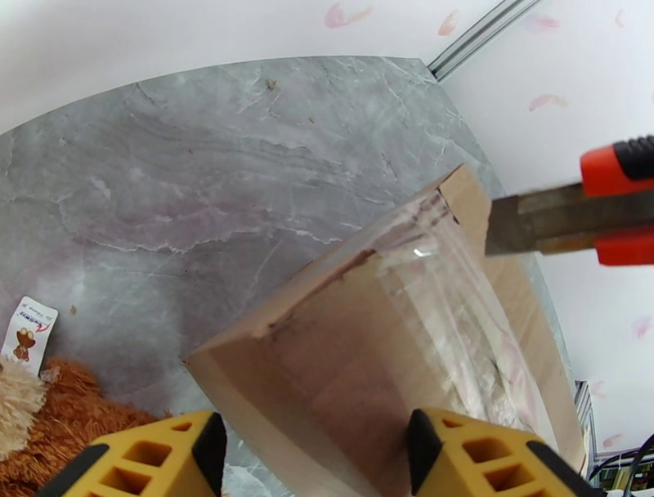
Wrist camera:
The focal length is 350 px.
Prompt: Moving forward 39 millimetres, would the gripper's fingertips go farther than the paper tag at column 33, row 320? Return a boolean.
Response: false

Prompt: quick one: gripper goes right, does it move away from the paper tag at column 33, row 320? Return a boolean.
Response: true

Prompt: The orange-and-black cutter at column 602, row 212 to the right of fingertips? Return a boolean.
Response: true

Prompt: The orange-and-black cutter at column 602, row 212 doesn't move, so does the paper tag at column 33, row 320 have to travel farther from the camera or closer to the camera to get to it?
Response: closer

